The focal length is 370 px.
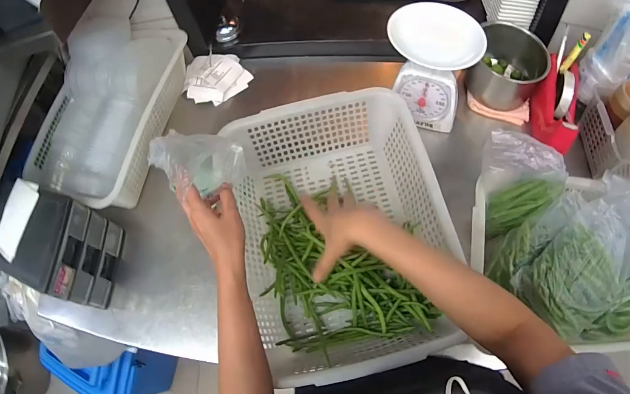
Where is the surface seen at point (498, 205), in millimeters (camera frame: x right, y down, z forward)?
(258, 14, 481)

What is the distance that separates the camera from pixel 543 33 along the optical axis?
0.579 m

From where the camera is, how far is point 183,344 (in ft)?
1.802

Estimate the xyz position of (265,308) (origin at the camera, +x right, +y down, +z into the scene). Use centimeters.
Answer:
(-7.4, 16.3, 53.1)

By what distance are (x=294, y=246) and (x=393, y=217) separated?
6.44 inches

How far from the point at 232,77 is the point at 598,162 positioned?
727 millimetres

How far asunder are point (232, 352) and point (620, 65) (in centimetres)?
76.4

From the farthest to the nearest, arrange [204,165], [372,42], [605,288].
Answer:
1. [372,42]
2. [204,165]
3. [605,288]

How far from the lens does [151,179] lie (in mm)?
677

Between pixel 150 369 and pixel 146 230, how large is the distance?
2.119ft

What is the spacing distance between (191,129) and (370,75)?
1.228 ft

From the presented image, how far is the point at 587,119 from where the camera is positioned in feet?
1.830

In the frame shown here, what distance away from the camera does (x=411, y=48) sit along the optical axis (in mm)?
509

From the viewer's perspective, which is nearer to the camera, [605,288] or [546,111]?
[605,288]

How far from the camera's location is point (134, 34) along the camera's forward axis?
2.141ft

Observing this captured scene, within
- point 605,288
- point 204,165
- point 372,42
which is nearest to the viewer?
point 605,288

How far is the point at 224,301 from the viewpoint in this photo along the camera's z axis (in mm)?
416

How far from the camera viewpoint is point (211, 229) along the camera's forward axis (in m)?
0.437

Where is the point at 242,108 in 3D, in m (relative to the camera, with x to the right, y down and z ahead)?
(-0.145, -0.172, 0.716)

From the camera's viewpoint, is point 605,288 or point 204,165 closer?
point 605,288

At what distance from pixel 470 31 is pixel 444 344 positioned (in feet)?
1.524

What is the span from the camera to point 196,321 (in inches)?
22.19
